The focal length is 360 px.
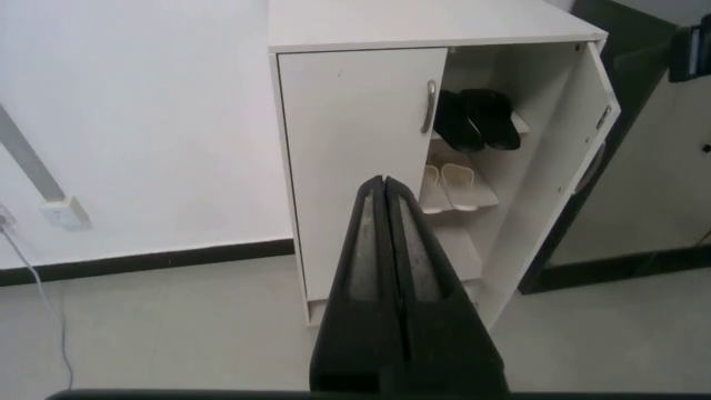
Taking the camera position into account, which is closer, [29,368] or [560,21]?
[560,21]

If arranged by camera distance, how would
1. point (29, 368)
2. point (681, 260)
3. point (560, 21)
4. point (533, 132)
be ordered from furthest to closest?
point (681, 260) → point (29, 368) → point (533, 132) → point (560, 21)

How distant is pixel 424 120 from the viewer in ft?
2.044

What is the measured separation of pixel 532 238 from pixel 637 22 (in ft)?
1.534

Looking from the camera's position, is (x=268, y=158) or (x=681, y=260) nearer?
(x=268, y=158)

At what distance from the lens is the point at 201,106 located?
849mm

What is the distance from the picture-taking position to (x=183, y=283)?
3.778ft

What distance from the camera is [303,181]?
26.13 inches

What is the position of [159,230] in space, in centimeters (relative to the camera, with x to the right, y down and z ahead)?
(-58.5, 8.1, 108.5)

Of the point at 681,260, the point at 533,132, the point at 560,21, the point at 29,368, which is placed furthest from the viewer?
the point at 681,260

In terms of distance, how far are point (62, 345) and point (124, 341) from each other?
0.555 feet

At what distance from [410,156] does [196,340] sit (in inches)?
32.01

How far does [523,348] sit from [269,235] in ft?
2.751

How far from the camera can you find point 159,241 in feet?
3.647

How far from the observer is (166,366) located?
984 millimetres

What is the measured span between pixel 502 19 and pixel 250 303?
0.977 meters

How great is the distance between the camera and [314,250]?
806 mm

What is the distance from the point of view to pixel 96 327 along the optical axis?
1053 millimetres

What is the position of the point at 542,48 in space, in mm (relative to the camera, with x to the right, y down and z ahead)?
(370, -308, 725)

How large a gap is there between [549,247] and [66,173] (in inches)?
50.38

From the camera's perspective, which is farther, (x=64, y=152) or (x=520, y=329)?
(x=520, y=329)

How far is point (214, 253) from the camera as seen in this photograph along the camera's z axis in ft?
3.854

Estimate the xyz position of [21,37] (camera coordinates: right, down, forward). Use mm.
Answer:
(-643, -319, 702)
